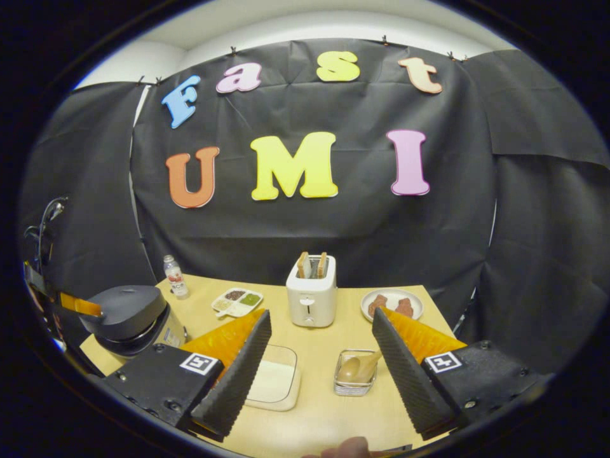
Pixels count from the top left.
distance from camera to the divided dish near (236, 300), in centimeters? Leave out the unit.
63.8

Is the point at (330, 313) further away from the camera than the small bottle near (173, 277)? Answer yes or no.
No

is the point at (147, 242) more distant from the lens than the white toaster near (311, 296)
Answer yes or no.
Yes

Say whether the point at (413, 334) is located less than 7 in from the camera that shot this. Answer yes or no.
Yes

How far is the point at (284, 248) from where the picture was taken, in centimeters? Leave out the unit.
85.2

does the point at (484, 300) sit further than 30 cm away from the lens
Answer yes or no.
Yes

